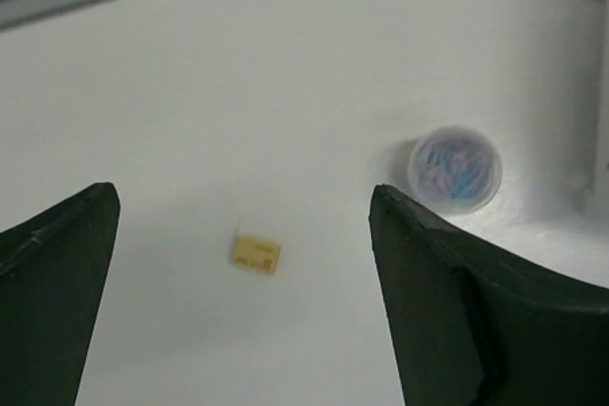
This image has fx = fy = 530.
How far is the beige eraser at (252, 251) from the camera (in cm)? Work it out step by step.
Real span ≈ 3.5 cm
Edge pixels: (234, 247), (278, 259)
Span in pixels = √((278 − 234)² + (259 − 247)²) = 46 px
Distance = focal length × real span / span in pixels = 530 × 3.5 / 46 = 40.3 cm
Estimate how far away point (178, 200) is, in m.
0.42
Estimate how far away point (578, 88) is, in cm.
39.1
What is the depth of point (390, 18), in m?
0.42
